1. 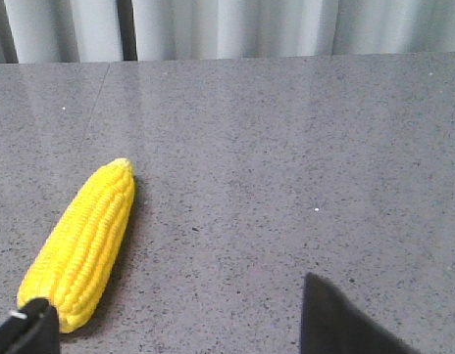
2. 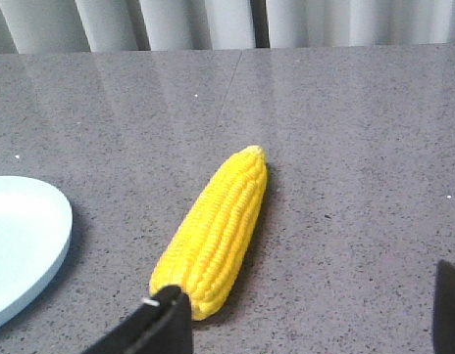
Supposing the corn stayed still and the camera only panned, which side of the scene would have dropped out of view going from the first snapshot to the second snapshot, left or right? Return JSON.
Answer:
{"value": "right"}
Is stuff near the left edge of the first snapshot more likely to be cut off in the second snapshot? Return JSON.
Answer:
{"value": "no"}
